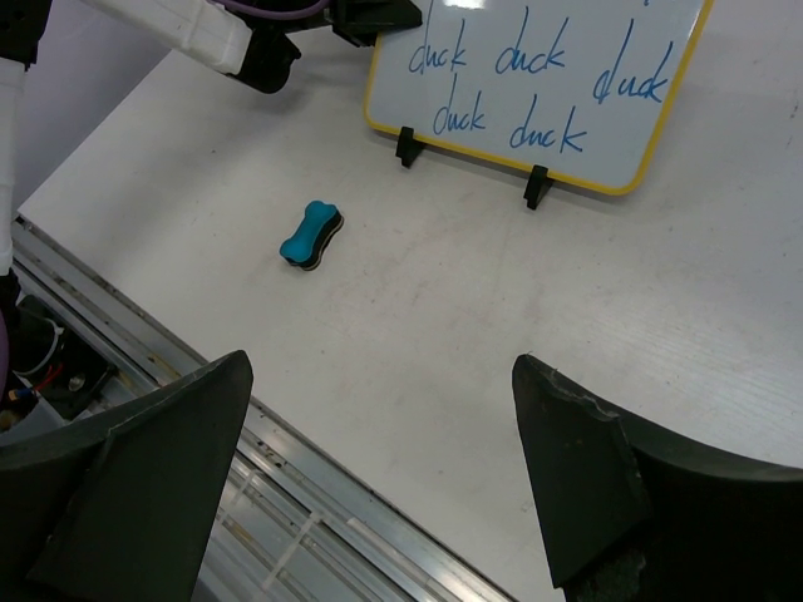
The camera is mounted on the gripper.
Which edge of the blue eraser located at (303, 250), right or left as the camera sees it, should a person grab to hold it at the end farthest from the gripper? left
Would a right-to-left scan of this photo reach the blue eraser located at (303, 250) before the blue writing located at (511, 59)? no
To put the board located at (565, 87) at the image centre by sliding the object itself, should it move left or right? left
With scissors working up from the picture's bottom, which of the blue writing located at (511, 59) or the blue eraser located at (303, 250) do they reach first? the blue eraser
